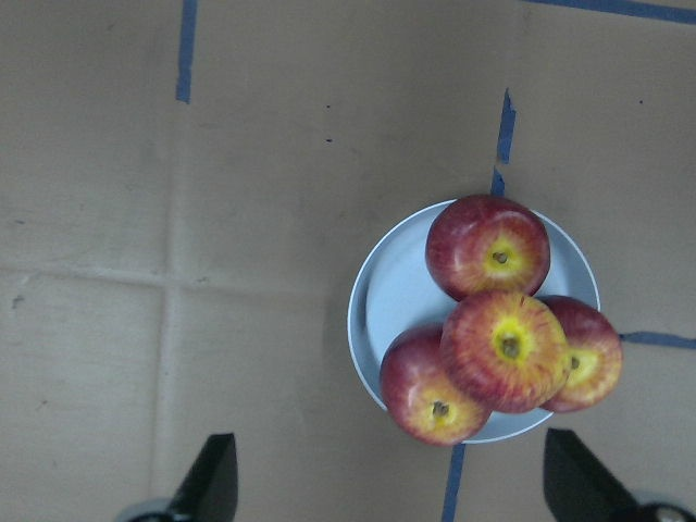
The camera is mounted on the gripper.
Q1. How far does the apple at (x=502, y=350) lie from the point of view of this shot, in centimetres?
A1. 27.5 centimetres

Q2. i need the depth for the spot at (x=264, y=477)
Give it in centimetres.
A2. 40.0 centimetres

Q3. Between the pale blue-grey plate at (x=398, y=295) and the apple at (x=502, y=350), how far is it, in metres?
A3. 0.114 metres

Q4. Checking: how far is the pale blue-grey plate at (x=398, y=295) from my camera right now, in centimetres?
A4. 37.7 centimetres

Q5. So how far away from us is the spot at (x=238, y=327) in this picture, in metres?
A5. 0.385 metres

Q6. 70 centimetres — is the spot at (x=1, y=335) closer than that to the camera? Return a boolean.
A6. true

